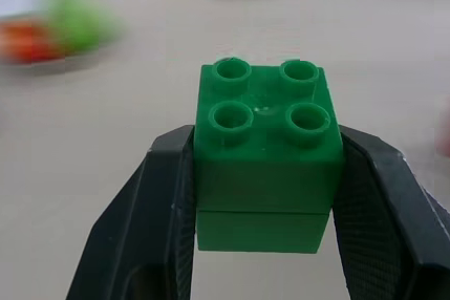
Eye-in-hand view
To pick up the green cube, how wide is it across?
Maybe 3.1 cm.
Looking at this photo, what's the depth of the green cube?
Approximately 8.4 cm.
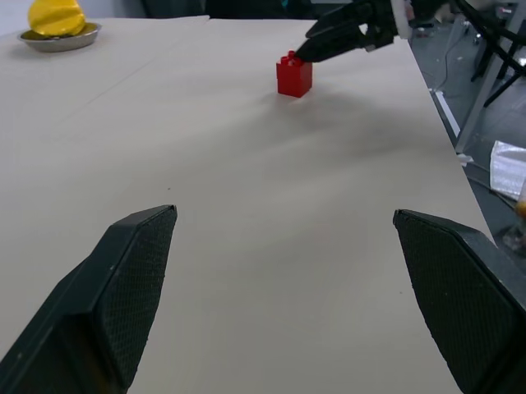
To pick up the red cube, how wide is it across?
Maybe 4.4 cm.
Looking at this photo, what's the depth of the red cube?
Approximately 37.8 cm.
